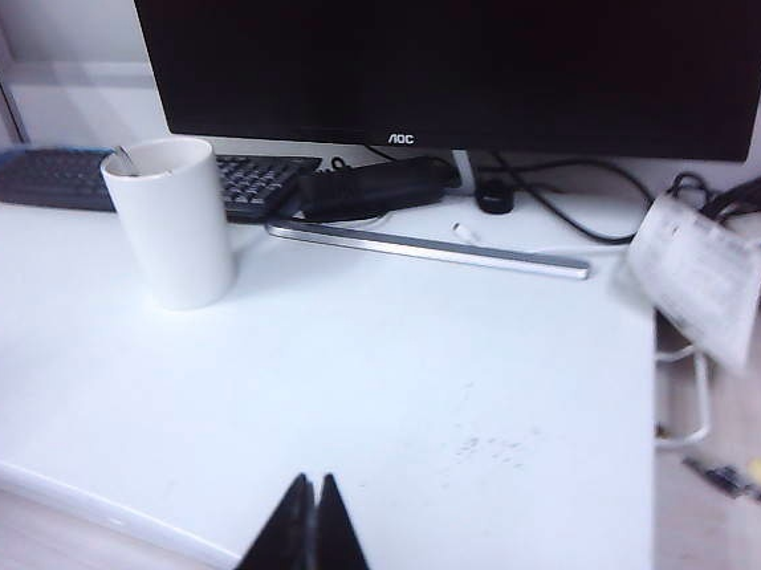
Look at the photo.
depth reading for the cup at 169,206 (cm)	44.8
depth reading for the black keyboard at 48,178 (cm)	73.1
object width the cup at 169,206 (cm)	7.6
the cup at 169,206 real-world length (cm)	14.3
